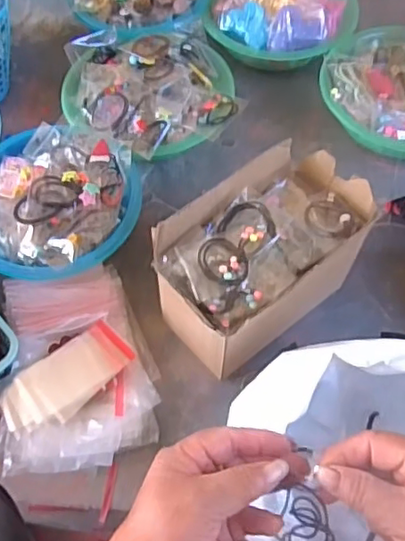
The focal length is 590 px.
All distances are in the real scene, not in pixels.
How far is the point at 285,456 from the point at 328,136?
0.590 meters

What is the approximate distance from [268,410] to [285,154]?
10.58 inches

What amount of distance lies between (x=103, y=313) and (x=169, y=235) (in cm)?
14.4

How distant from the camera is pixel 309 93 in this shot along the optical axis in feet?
2.980

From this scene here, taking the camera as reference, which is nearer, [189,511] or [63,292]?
[189,511]

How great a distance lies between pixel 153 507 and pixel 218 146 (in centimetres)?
60.1

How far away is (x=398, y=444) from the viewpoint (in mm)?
368

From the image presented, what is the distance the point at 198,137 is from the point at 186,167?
0.066 m

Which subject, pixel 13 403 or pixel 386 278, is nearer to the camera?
pixel 13 403

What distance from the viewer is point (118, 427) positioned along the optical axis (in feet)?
2.106

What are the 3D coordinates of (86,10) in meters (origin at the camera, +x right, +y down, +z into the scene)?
(-0.182, -0.408, 0.886)

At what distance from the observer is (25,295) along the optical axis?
0.661m

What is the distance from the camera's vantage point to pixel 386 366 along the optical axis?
1.731ft

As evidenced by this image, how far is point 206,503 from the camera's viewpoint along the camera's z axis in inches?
13.78

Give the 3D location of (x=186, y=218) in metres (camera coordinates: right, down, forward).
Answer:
(-0.016, -0.053, 0.590)

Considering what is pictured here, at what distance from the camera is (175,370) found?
690 mm

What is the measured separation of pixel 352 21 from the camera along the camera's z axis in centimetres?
89.3

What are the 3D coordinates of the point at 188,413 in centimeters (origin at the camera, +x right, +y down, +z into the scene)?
(-1.7, 15.9, 66.6)

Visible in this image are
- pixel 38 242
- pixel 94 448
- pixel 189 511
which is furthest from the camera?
pixel 38 242

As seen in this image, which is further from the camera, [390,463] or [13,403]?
[13,403]

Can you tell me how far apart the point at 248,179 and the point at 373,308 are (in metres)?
0.248

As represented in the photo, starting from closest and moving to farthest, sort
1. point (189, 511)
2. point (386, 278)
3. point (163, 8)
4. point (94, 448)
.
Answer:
point (189, 511) → point (94, 448) → point (386, 278) → point (163, 8)

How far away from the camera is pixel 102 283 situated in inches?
26.84
